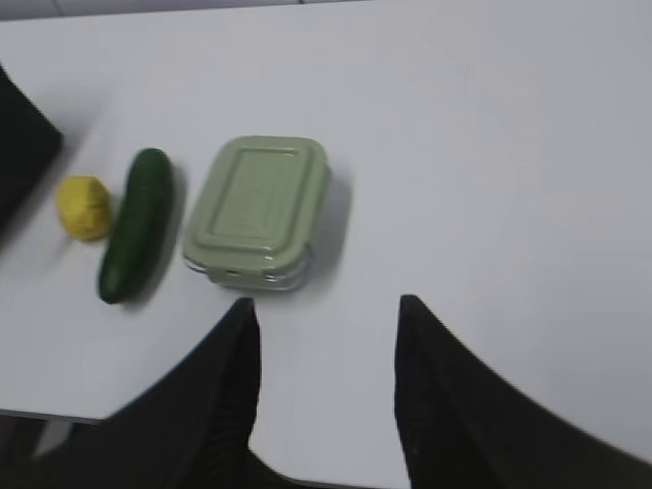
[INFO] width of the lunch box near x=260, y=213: 10 cm
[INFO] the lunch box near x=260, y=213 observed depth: 39 cm
